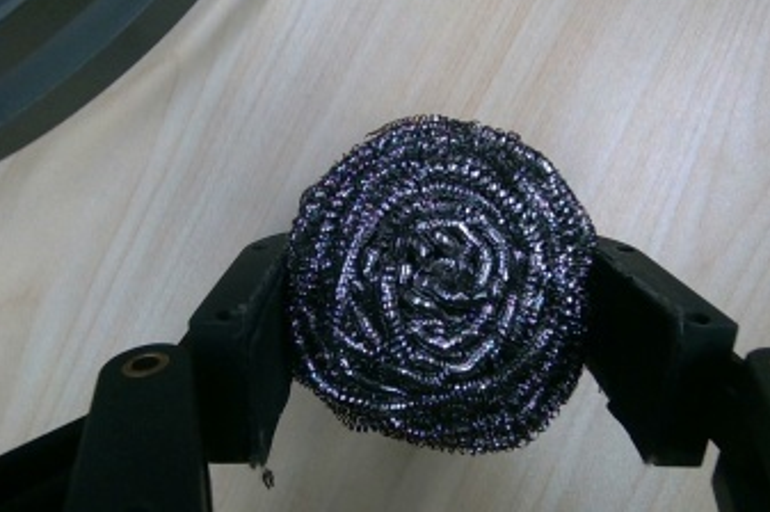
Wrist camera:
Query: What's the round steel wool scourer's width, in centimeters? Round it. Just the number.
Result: 5
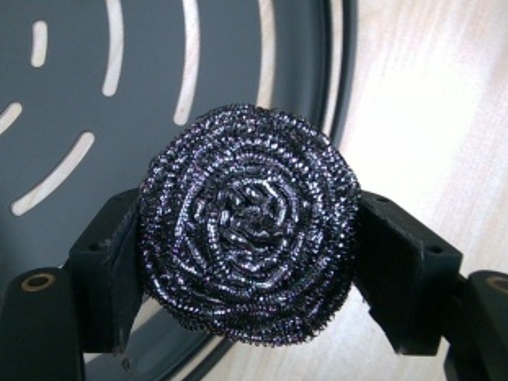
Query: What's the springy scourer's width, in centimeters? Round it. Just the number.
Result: 5
